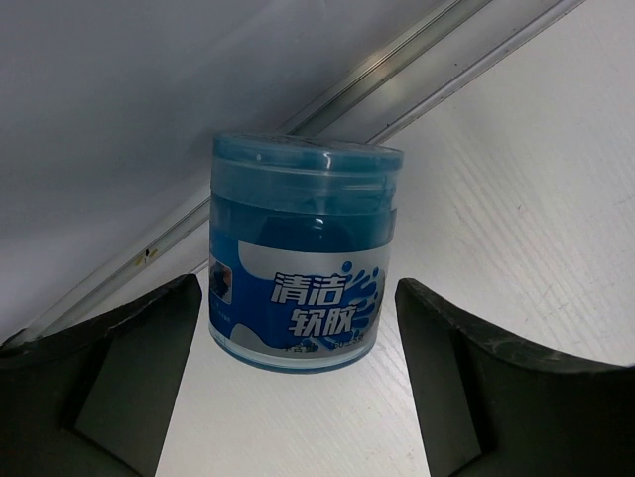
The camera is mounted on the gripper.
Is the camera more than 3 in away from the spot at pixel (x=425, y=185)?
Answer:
yep
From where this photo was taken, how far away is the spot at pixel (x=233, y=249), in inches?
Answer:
about 4 in
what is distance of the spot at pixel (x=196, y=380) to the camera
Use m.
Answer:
about 0.21 m
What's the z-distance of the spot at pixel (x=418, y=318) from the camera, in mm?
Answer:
about 119 mm
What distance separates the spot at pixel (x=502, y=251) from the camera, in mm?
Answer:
about 160 mm
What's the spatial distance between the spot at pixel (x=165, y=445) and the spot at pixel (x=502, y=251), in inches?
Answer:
about 8 in
